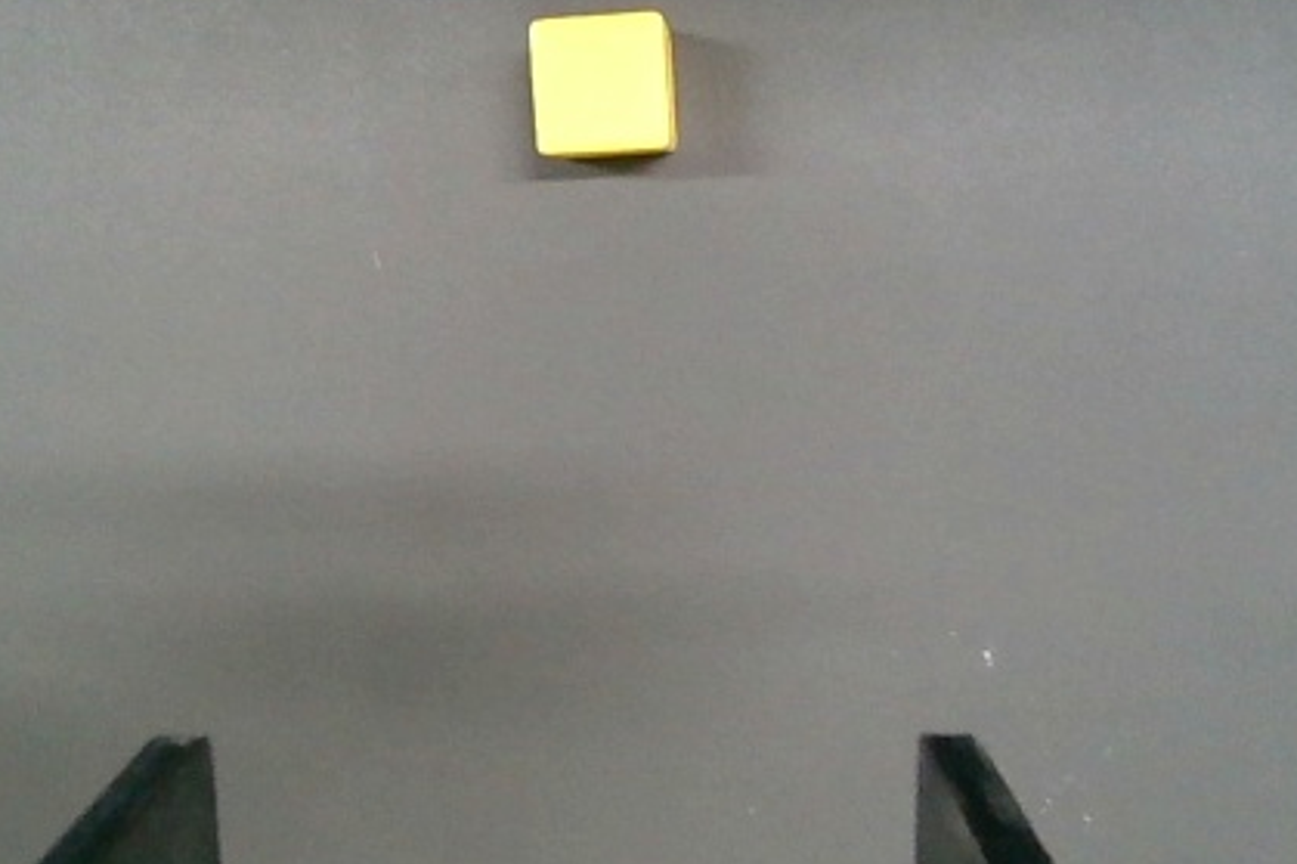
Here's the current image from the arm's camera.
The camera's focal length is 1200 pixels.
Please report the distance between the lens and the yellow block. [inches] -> 17.5
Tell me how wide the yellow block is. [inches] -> 2.0
